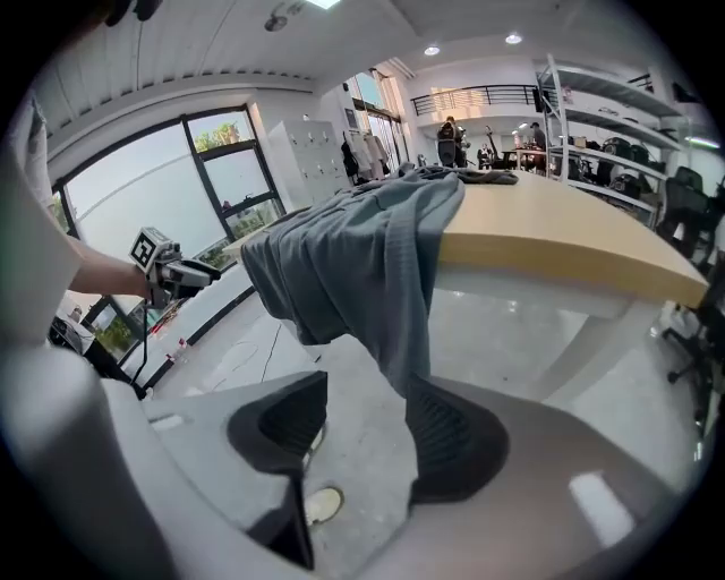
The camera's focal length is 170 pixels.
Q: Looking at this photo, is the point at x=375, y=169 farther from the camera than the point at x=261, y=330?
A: yes
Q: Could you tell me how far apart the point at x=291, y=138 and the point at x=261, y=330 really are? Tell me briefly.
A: Around 7.3 ft.
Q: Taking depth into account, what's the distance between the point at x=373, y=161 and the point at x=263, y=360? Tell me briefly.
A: Roughly 12.3 ft.
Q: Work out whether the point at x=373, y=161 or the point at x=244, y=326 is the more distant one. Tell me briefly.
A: The point at x=373, y=161, by depth.
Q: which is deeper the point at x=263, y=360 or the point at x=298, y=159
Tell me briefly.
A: Probably the point at x=298, y=159.
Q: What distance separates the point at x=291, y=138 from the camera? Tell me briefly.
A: Looks like 5.3 ft.
